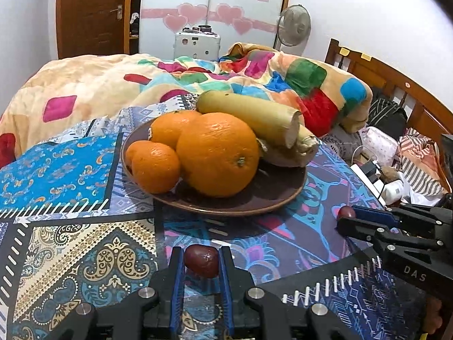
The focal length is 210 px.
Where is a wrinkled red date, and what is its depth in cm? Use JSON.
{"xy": [200, 257], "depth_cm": 11.8}
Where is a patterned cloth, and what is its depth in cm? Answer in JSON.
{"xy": [49, 260], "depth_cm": 12.6}
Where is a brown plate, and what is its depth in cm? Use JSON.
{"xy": [274, 185], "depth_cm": 19.0}
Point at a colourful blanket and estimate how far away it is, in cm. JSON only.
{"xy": [72, 90], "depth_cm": 42.0}
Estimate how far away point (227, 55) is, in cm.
94.8
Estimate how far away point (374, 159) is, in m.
0.669
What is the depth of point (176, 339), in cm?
10.2
